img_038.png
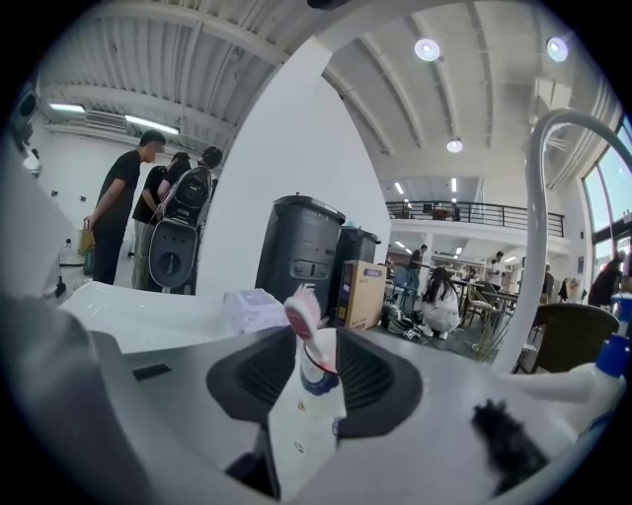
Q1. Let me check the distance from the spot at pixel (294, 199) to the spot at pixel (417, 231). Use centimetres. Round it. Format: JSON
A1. {"estimate_cm": 571}

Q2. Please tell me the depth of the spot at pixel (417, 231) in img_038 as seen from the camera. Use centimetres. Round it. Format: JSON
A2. {"estimate_cm": 506}

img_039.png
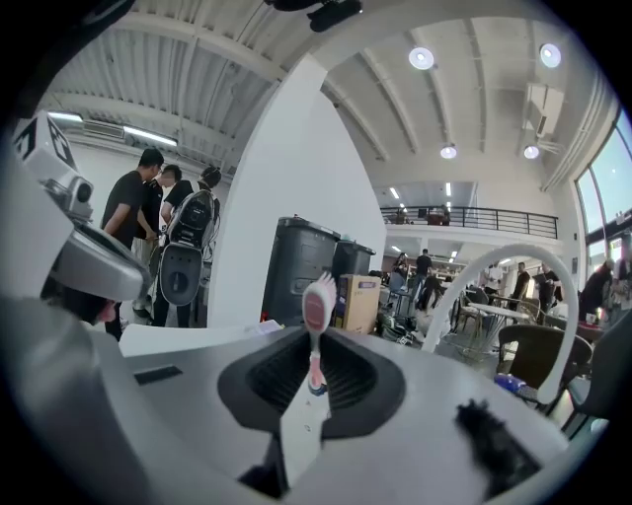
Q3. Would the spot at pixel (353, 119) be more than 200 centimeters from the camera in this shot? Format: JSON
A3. {"estimate": true}

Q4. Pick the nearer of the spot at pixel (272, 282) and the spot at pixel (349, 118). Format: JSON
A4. {"estimate": "spot at pixel (272, 282)"}

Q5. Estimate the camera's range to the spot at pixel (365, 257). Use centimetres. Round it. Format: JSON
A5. {"estimate_cm": 178}

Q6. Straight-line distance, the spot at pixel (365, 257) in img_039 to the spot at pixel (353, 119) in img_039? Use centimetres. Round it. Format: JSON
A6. {"estimate_cm": 565}

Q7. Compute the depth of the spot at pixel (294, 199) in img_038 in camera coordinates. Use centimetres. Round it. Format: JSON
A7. {"estimate_cm": 96}

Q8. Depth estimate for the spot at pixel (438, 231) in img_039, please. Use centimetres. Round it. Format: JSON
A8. {"estimate_cm": 455}

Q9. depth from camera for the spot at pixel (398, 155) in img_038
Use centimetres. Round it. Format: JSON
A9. {"estimate_cm": 565}

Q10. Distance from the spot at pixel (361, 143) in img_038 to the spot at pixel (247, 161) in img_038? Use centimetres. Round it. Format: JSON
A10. {"estimate_cm": 287}

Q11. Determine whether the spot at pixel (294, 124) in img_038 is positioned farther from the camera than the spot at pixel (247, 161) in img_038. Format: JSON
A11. {"estimate": true}

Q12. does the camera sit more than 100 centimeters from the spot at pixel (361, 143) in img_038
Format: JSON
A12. {"estimate": true}

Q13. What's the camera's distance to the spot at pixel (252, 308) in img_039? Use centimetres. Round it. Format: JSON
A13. {"estimate_cm": 68}

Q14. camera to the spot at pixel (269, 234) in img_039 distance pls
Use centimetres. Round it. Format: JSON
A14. {"estimate_cm": 70}

